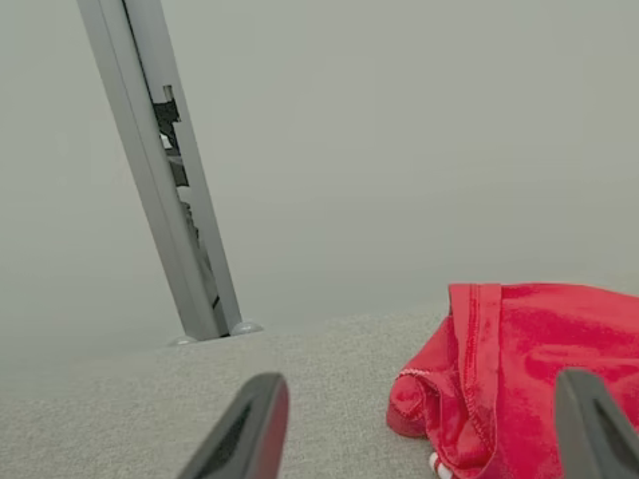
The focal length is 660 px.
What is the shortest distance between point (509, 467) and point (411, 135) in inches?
20.52

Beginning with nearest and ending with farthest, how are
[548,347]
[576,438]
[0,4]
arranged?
[576,438] < [548,347] < [0,4]

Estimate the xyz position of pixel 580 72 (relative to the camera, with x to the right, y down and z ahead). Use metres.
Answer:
(0.273, -0.175, 0.692)

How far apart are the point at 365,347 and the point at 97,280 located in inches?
16.82

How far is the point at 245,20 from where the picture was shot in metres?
0.678

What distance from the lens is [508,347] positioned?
0.303 m

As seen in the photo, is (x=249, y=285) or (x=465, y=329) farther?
(x=249, y=285)

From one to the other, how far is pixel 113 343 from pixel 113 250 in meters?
0.108

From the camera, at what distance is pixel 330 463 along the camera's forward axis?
293 millimetres

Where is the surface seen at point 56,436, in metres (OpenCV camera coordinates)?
(-0.140, 0.106, 0.362)

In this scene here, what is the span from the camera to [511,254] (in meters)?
0.755

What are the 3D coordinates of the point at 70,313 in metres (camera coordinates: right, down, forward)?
(-0.268, 0.083, 0.752)

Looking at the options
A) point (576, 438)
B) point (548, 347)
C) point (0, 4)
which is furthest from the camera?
point (0, 4)

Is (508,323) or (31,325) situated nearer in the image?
(508,323)

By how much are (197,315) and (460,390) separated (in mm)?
523

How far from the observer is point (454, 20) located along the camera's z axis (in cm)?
67.8

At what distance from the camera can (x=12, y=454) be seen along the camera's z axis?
353 millimetres

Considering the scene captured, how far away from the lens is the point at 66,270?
2.415 ft

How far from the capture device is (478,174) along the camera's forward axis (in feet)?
2.379

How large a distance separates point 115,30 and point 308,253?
11.11 inches

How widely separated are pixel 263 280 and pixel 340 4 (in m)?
0.297

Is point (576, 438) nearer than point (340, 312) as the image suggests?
Yes

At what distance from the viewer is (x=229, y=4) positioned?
673mm
